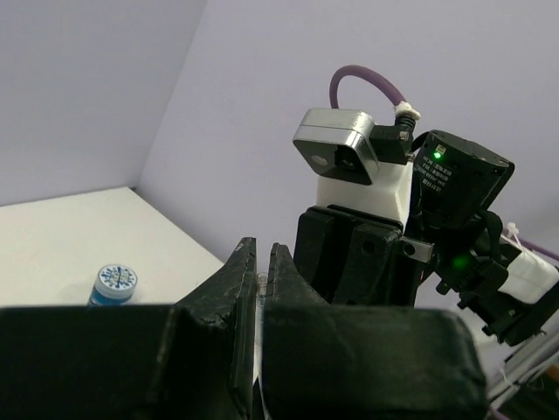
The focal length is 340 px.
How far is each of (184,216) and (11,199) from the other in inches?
15.23

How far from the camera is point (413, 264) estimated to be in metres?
0.190

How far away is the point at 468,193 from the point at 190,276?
650 mm

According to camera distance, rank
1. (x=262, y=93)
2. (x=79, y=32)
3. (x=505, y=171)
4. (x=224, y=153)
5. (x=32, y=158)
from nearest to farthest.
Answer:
(x=505, y=171), (x=79, y=32), (x=32, y=158), (x=262, y=93), (x=224, y=153)

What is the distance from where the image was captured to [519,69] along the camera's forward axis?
598 mm

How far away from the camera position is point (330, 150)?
0.602 ft

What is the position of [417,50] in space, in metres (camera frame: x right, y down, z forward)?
(0.268, -0.315, 0.659)

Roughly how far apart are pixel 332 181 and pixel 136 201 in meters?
0.813

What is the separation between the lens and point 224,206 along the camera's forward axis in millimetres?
894

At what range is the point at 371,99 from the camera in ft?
2.309

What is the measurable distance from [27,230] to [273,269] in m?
0.710

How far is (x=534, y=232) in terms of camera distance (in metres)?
0.632

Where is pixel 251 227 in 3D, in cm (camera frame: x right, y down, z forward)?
(-7.2, 3.5, 87.3)

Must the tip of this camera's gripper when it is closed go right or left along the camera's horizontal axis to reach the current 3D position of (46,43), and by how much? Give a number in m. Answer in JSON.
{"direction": "left", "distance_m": 0.381}

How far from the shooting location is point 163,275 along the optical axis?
28.67 inches

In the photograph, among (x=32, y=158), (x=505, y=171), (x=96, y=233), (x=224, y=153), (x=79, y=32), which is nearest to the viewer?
(x=505, y=171)

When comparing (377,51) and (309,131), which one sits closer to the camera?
(309,131)

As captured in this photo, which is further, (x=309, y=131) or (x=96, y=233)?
(x=96, y=233)

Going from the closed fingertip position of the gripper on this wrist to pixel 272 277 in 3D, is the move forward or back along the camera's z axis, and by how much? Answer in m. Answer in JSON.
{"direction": "back", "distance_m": 0.046}

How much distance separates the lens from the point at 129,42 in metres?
0.691

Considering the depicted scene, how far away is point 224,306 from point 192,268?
749 millimetres

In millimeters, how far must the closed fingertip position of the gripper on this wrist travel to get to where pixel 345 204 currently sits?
78

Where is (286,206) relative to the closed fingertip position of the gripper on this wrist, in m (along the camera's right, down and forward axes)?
(0.022, -0.034, 0.678)

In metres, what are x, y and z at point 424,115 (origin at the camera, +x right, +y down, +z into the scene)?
(0.285, -0.193, 0.673)

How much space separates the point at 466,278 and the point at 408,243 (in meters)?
0.129

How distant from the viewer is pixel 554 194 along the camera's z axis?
0.609 m

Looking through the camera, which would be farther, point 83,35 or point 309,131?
point 83,35
